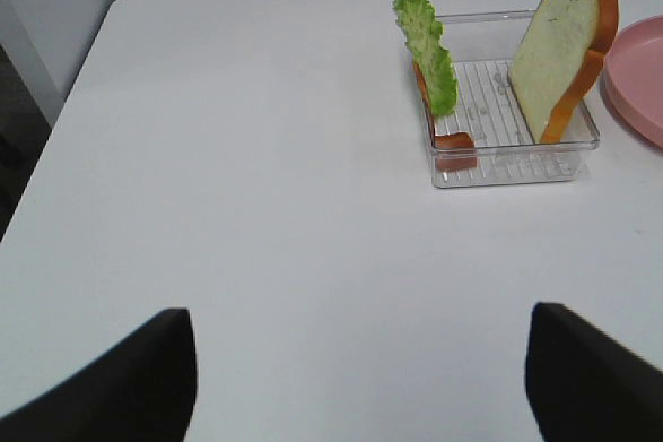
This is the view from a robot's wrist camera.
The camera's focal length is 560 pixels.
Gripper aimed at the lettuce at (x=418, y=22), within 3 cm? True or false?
false
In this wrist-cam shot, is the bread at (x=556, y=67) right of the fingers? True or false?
true
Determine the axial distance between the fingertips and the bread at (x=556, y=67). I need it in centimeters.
37.1 cm
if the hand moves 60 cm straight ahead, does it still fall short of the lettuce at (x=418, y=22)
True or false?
false
